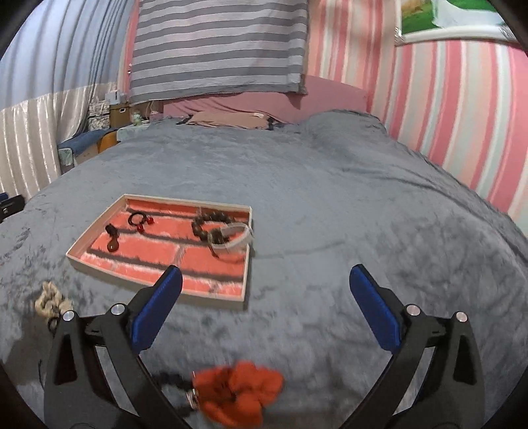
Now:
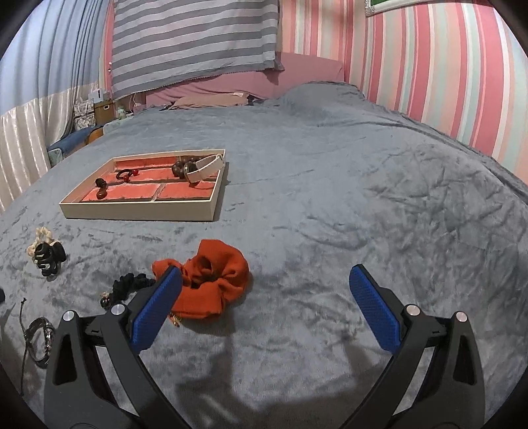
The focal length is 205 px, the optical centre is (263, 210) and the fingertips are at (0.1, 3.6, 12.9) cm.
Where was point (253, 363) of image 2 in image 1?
out of view
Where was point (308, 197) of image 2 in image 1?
[337, 284]
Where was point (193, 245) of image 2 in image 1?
[224, 342]
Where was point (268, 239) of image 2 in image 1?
[299, 340]
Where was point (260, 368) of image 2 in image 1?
out of view
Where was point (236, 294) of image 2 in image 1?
[271, 401]
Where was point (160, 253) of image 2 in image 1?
[189, 348]
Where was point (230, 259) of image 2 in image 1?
[268, 381]
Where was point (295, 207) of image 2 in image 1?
[325, 298]
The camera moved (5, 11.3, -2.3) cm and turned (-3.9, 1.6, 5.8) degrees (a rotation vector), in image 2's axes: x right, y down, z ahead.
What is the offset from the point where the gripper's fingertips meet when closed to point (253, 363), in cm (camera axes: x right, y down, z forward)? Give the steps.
Same point in image 1: out of view, so can't triangulate
Estimated depth ≈ 14.1 cm
Right of the camera ≈ -0.9 cm
Down from the camera ≈ 13.3 cm
Offset = (right, down, depth) - fingertips = (-0.9, 13.3, 14.1) - (0.1, 3.6, 12.9) = (-1.0, 9.7, 1.2) cm
If I closed now, would that point be between the fingertips? no
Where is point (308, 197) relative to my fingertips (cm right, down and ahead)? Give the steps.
Same point in image 1: (337, 284)
Lens distortion: too large to triangulate
Estimated depth ≈ 34.4 cm
Right of the camera = (x - centre x) × depth / focal length = (308 - 263) × 34.4 / 205 = 7.6 cm
Down from the camera = (y - centre y) × depth / focal length = (197 - 210) × 34.4 / 205 = -2.2 cm
Offset = (right, down, depth) - fingertips = (7.6, -2.2, 34.4) - (0.1, 3.6, 12.9) = (7.5, -5.8, 21.5) cm
If I closed now, would that point be between the fingertips? no
